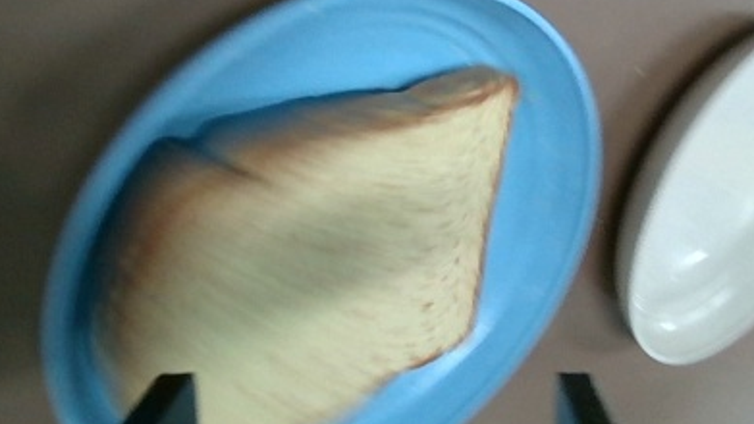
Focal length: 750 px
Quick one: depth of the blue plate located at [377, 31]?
23.0 centimeters

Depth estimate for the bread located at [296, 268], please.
21.8 centimeters

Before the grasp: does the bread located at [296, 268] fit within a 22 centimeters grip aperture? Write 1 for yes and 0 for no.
1

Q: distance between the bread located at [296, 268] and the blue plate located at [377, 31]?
7.5 centimeters

